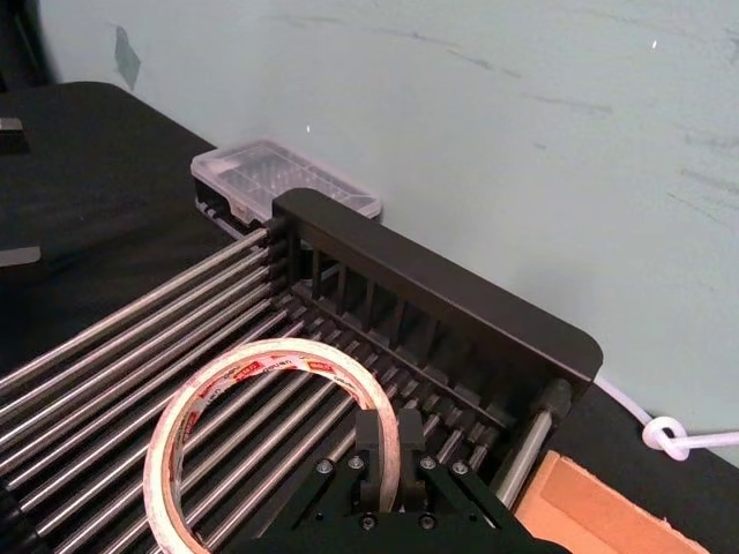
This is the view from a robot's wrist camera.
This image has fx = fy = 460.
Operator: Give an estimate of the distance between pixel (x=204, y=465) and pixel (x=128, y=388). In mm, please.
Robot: 65 millimetres.
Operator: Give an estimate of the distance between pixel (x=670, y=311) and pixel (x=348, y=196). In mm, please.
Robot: 246 millimetres.
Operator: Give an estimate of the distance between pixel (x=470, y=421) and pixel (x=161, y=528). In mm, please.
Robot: 180 millimetres.
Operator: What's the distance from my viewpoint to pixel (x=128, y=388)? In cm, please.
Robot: 26 centimetres.
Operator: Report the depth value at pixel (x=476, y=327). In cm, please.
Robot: 24 centimetres.
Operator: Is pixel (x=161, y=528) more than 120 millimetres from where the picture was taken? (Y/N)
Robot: Y.
